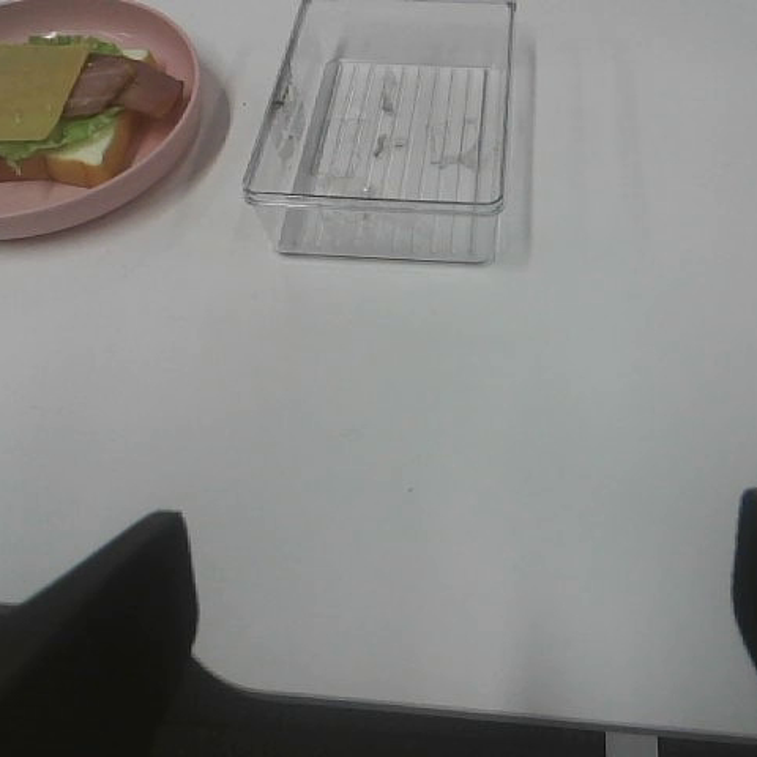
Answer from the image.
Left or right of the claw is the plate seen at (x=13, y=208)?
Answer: Left.
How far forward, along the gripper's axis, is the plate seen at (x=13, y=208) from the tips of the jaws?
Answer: Around 34.4 centimetres to go.
